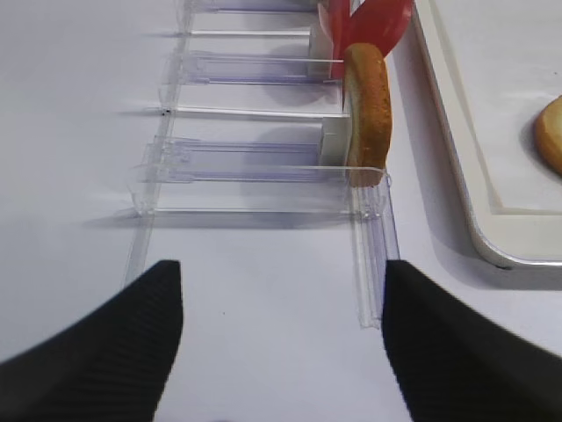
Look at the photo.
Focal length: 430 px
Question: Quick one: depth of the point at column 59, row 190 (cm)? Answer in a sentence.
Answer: Relative to the camera, the point at column 59, row 190 sits at a depth of 32.9 cm.

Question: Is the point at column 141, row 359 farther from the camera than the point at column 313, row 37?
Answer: No.

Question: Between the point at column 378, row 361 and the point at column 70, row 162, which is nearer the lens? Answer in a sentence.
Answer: Measured from the camera, the closer of the point at column 70, row 162 and the point at column 378, row 361 is the point at column 378, row 361.

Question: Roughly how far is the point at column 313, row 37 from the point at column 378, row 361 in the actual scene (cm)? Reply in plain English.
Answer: Straight-line distance, the point at column 313, row 37 to the point at column 378, row 361: 26.6 cm.

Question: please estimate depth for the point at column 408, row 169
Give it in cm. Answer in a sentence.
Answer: The photo places the point at column 408, row 169 at a depth of 34.9 cm.

